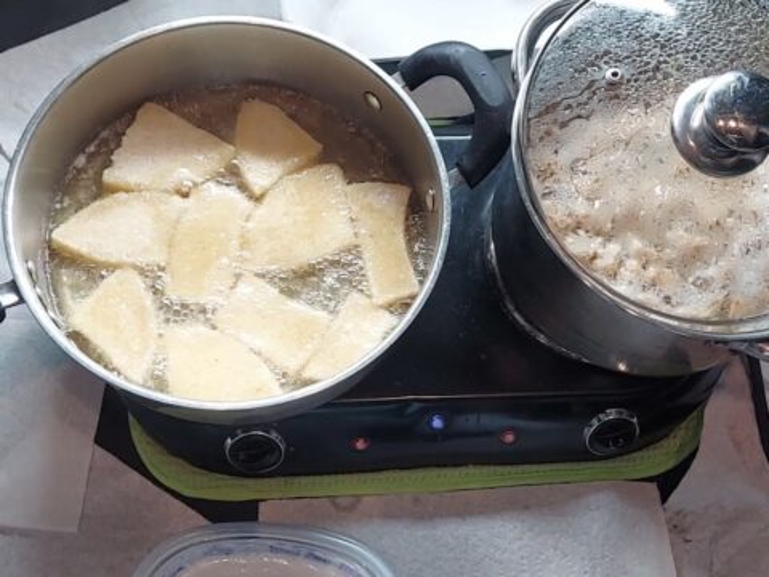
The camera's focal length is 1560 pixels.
Operator: What is the distance between the camera and the cassava flatbread piece at [120, 229] in centimeters?
Robot: Roughly 116.1 centimeters.
Operator: What is the distance between the camera and the black pot handle at [478, 93] in centimeters?
Robot: Roughly 111.7 centimeters.
Operator: What is the distance between the camera and the point at [478, 31] in centimeters?
Robot: Roughly 142.2 centimeters.
Operator: What is the distance between the camera and the burner control knob at [255, 451] in centimeters?
Robot: Roughly 117.9 centimeters.
Operator: What is the distance between the camera and the electric double burner hotplate at [450, 387] in centimeters?
Robot: Roughly 117.1 centimeters.
Operator: What is the distance between the camera and the point at [768, 348] in centimeters?
Robot: Roughly 104.9 centimeters.
Operator: Compute the depth of the point at [515, 449] in camera coordinates. Use centimeters.
Robot: Roughly 122.2 centimeters.
